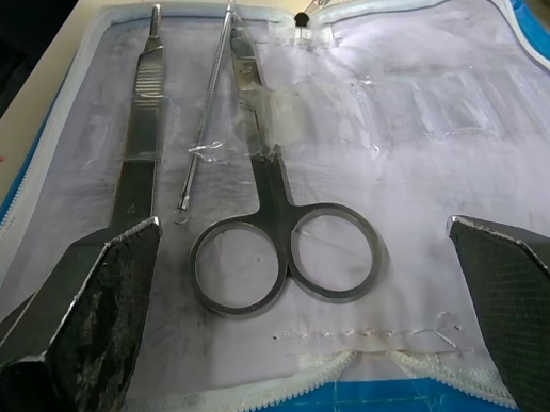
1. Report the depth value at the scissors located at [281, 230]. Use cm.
roughly 10.5 cm
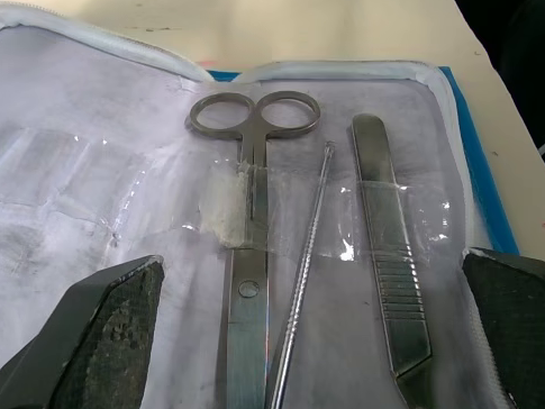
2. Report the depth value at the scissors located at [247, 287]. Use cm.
roughly 10.4 cm
